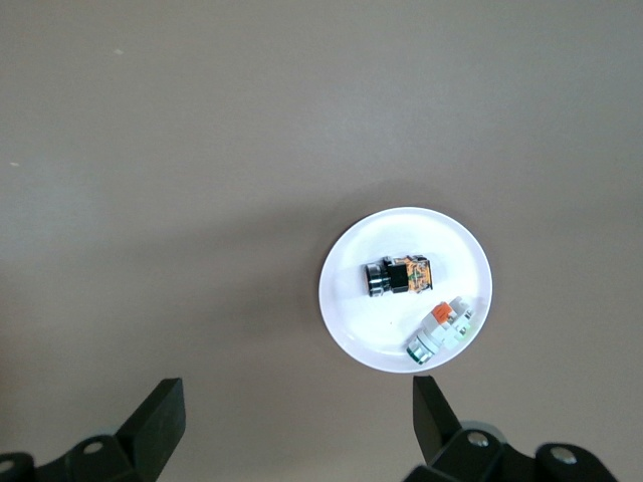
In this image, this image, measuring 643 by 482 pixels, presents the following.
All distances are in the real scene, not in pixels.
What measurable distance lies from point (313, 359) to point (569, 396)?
306 mm

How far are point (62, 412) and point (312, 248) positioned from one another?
14.47 inches

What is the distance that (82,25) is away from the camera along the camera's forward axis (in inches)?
15.40

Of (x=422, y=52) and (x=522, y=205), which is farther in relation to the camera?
(x=522, y=205)

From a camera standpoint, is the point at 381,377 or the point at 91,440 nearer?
the point at 91,440

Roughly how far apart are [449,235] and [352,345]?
163 mm

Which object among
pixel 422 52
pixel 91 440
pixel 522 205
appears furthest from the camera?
pixel 522 205

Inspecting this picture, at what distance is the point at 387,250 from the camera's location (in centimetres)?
42.4

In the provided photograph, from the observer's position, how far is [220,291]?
17.29 inches

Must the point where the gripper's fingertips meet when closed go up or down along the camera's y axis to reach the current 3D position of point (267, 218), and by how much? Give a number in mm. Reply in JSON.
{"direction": "up", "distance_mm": 86}

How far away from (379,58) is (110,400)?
0.496m

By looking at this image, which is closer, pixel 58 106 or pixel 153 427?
pixel 153 427

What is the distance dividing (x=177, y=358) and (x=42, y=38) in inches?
14.52

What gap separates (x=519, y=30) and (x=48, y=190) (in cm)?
52.3

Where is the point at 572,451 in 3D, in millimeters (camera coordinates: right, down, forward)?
(61, 51, 94)

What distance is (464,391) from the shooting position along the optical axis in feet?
1.500

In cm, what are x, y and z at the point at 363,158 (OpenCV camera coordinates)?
(4.2, -8.9, 41.2)

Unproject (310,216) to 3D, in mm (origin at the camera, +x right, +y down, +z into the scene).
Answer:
(-14, -28, 424)

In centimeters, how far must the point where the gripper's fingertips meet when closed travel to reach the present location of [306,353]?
29.6

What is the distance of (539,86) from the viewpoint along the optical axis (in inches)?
15.60

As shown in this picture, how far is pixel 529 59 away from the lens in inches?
15.42

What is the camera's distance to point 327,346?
0.449 metres

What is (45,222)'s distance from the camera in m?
0.428

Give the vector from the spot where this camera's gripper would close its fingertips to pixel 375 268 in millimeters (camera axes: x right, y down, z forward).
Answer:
(65, -32, 246)

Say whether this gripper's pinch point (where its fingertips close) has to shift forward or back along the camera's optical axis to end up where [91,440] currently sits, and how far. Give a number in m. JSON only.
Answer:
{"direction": "back", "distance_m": 0.059}

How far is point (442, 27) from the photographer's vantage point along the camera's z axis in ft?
1.272

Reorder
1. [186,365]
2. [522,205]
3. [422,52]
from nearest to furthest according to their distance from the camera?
[422,52] → [522,205] → [186,365]
